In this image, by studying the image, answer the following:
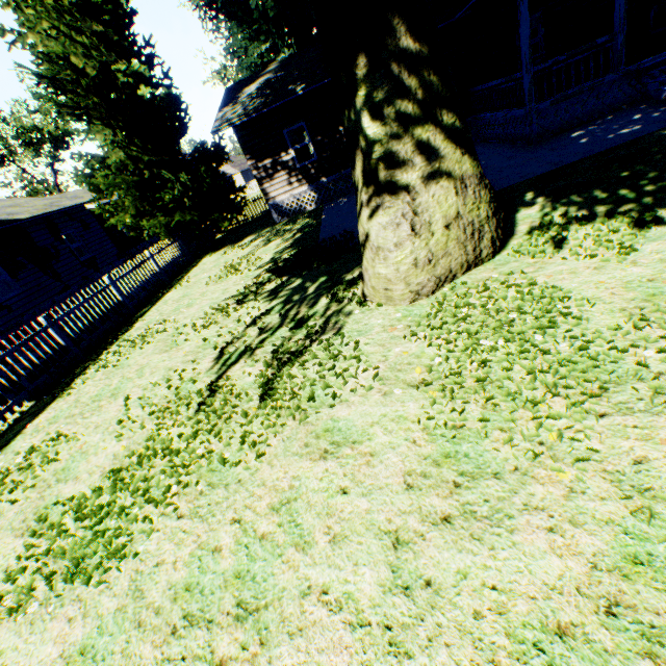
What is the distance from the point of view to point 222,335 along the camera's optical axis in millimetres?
7117

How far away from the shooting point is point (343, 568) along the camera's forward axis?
2.45m

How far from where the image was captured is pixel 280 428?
3.99 meters

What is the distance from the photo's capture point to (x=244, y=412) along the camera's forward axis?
443cm

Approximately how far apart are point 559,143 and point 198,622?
1320cm

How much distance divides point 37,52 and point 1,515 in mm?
16498

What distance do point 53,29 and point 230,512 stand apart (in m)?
16.7

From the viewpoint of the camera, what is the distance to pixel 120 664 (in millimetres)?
2477

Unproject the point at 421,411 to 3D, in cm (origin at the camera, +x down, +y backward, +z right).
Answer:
(80, -340, 91)

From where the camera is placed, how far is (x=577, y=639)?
175 centimetres

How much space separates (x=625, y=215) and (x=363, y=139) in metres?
4.16

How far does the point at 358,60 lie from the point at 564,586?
5.76 m

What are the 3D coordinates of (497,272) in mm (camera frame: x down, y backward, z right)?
(-933, -5105, 2529)

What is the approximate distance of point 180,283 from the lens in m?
13.1

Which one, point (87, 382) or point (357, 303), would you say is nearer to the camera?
point (357, 303)

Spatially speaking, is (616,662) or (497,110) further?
(497,110)

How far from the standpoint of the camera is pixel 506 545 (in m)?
2.20

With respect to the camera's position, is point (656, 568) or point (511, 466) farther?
point (511, 466)

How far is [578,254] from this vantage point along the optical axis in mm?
4625

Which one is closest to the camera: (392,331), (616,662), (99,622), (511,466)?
(616,662)

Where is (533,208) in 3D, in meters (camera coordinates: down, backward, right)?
(-2.46, -6.60, 3.97)

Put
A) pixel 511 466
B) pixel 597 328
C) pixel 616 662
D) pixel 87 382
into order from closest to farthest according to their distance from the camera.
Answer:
pixel 616 662, pixel 511 466, pixel 597 328, pixel 87 382

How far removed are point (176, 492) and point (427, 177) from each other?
207 inches
